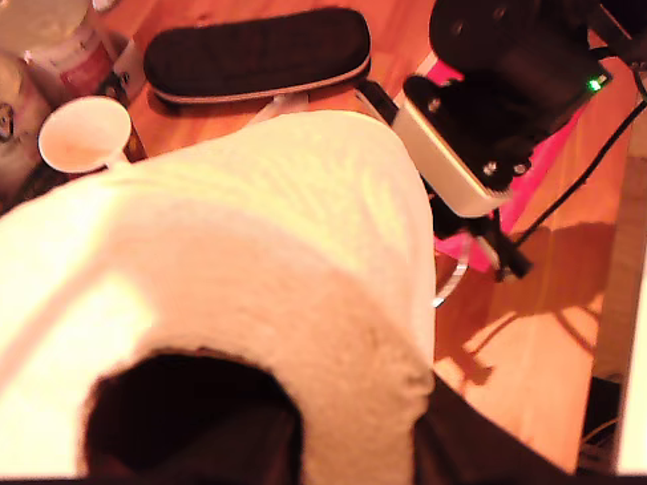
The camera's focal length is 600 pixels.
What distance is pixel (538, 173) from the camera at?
The z-distance from the camera to pixel (538, 173) is 0.564 meters.
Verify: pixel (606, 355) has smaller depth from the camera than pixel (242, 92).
Yes.
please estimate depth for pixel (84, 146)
The camera sees pixel (84, 146) at a depth of 0.565 meters.
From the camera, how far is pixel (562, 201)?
Pixel (562, 201) lies at roughly 0.502 meters from the camera.
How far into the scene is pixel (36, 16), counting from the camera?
Looking through the camera, pixel (36, 16) is about 0.562 meters away.
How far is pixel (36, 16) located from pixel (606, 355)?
Measured in 3D, the distance from pixel (36, 16) to pixel (606, 355) is 0.584 meters.
